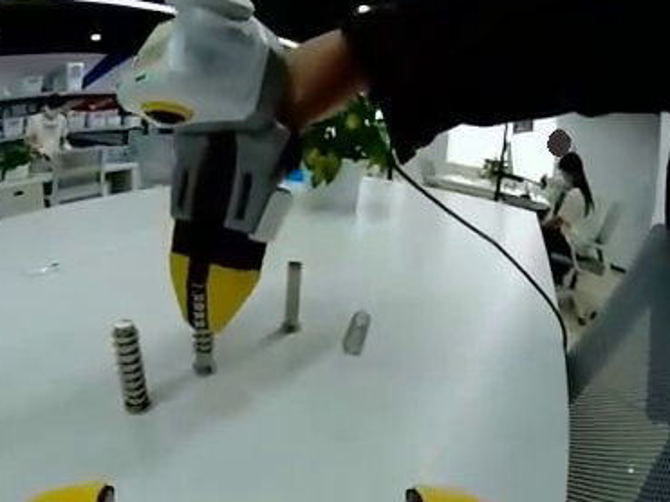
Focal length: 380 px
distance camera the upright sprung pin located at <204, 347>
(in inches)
9.5 inches
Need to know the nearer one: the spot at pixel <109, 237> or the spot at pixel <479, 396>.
The spot at pixel <479, 396>
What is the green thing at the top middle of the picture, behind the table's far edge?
It is a leafy potted plant.
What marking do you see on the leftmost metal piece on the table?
Ridged coils around it
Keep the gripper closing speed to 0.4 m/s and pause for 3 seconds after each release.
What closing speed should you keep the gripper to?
0.4 m/s
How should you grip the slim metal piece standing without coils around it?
Close gently around its sides and lift straight up so it doesn't tip over.
